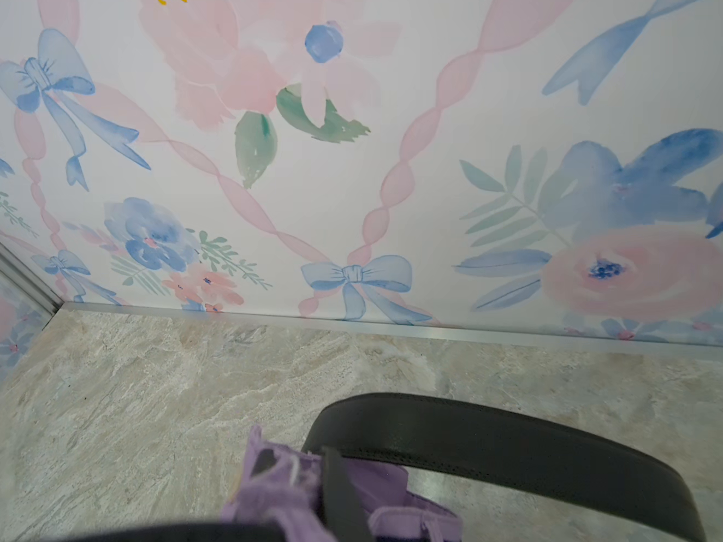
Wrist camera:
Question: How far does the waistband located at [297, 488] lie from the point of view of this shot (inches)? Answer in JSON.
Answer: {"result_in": 3.1}

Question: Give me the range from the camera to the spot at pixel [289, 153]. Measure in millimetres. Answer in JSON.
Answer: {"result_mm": 366}

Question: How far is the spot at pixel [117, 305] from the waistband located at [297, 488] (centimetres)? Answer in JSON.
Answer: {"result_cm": 73.0}

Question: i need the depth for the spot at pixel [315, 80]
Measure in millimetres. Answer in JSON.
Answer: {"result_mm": 311}

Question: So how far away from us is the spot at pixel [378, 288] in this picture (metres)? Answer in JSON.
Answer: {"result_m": 0.488}

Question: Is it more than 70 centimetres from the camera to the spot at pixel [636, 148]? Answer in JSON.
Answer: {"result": false}

